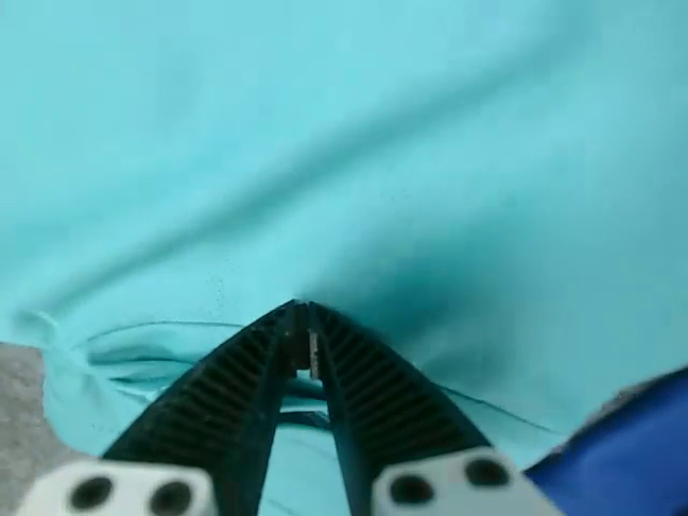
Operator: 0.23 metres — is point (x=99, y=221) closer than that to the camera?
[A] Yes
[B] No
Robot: A
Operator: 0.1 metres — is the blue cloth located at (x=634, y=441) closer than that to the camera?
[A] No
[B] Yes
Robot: A
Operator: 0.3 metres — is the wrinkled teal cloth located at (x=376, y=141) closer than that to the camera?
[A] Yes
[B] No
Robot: A
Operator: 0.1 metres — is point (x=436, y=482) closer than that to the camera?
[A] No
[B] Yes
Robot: B
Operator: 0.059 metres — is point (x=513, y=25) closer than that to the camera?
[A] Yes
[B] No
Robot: B
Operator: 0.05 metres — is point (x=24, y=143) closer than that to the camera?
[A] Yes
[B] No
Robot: B
